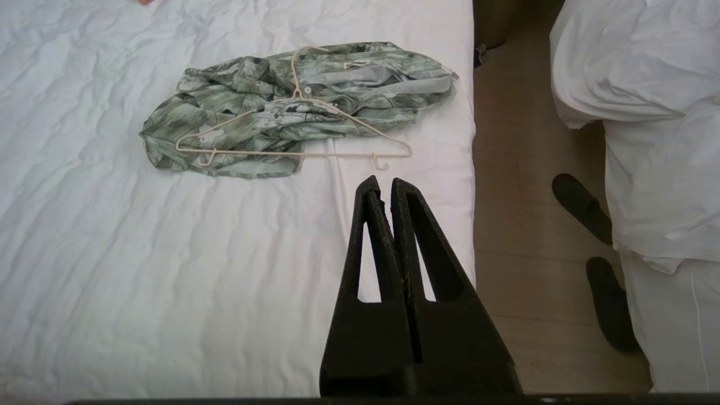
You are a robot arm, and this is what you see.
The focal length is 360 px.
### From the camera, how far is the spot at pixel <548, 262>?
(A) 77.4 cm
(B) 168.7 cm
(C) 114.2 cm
(C)

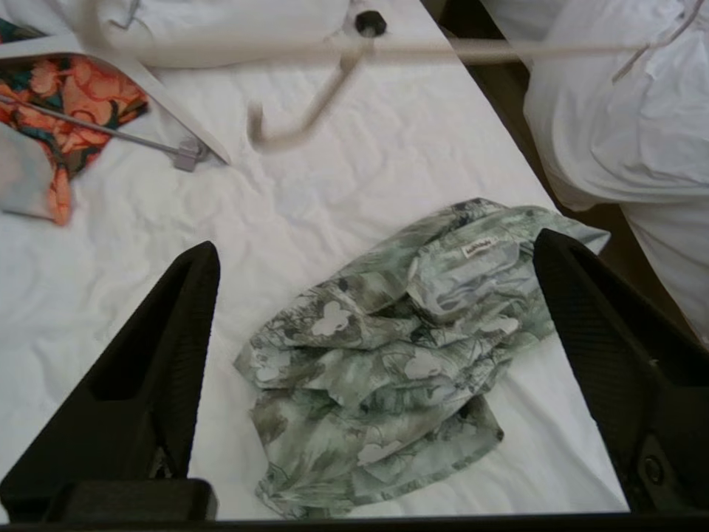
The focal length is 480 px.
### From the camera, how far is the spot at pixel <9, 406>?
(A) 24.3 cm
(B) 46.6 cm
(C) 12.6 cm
(B)

